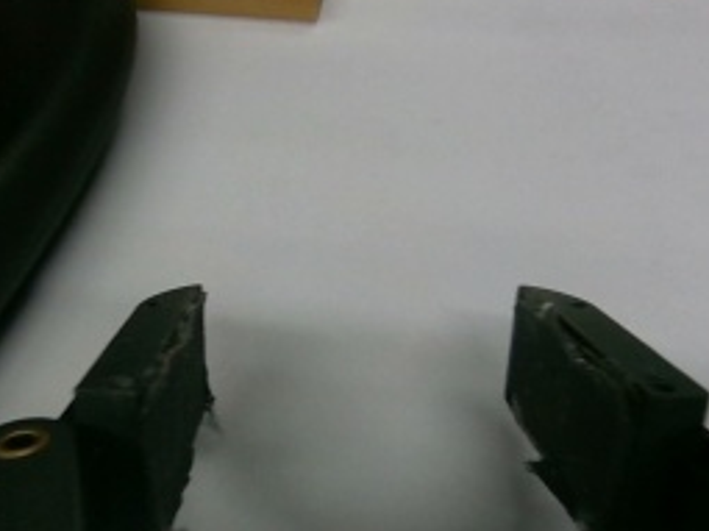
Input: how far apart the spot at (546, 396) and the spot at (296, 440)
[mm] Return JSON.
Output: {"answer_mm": 47}
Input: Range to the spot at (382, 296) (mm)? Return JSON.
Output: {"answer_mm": 128}
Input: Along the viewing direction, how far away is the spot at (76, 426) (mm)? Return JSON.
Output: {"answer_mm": 65}
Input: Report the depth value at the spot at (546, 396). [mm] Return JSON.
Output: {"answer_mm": 84}
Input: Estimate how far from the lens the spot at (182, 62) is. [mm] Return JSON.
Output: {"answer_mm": 167}
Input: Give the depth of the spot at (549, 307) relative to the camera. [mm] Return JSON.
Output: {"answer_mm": 89}
